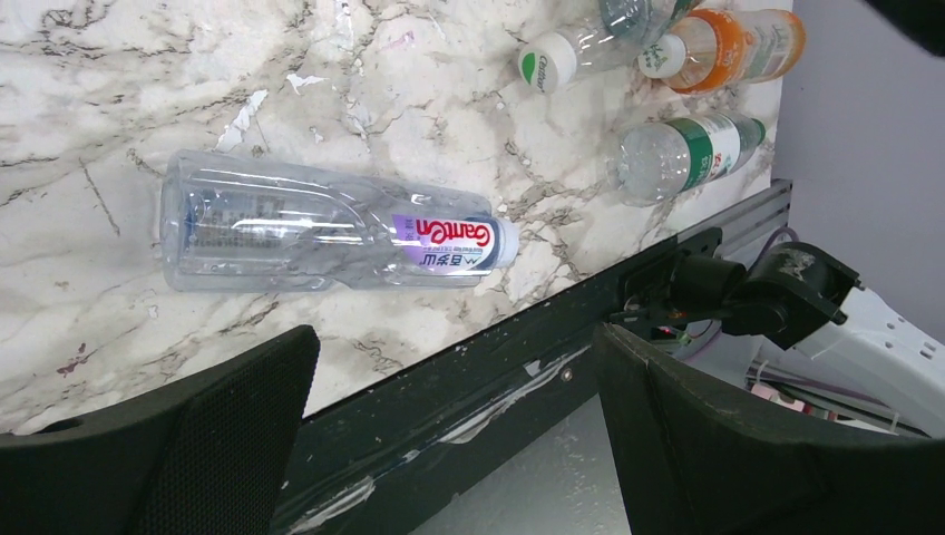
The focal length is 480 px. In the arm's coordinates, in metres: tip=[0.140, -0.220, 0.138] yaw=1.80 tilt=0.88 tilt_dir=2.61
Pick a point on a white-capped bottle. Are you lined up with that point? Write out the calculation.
White-capped bottle: at (273, 227)
Spot straight below the gripper: (328, 270)
Error right in the image ≈ -0.022 m
Error up in the image ≈ 0.021 m
Image right, in the arm's axes = (cos(yaw), sin(yaw)) = (cos(1.80), sin(1.80)) = (-0.227, 0.974)
Image up, in the arm's axes = (-sin(yaw), cos(yaw)) = (-0.974, -0.227)
Move = error right × image right + error up × image up = -0.022 × (-0.227, 0.974) + 0.021 × (-0.974, -0.227) = (-0.015, -0.026) m
Target = tip + move = (0.140, -0.220) + (-0.015, -0.026) = (0.125, -0.246) m
Length of the move = √((-0.015)² + (-0.026)²) = 0.030 m
Lined up (within 0.02 m)? 0.030 ≥ 0.02, so no
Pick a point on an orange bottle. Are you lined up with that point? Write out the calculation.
Orange bottle: at (727, 47)
Spot straight below the gripper: (328, 270)
Error right in the image ≈ 0.320 m
Error up in the image ≈ 0.123 m
Image right, in the arm's axes = (cos(yaw), sin(yaw)) = (cos(1.80), sin(1.80)) = (-0.227, 0.974)
Image up, in the arm's axes = (-sin(yaw), cos(yaw)) = (-0.974, -0.227)
Move = error right × image right + error up × image up = 0.320 × (-0.227, 0.974) + 0.123 × (-0.974, -0.227) = (-0.192, 0.284) m
Target = tip + move = (0.140, -0.220) + (-0.192, 0.284) = (-0.052, 0.064) m
Length of the move = √((-0.192)² + 0.284²) = 0.343 m
Lined up (within 0.02 m)? 0.343 ≥ 0.02, so no
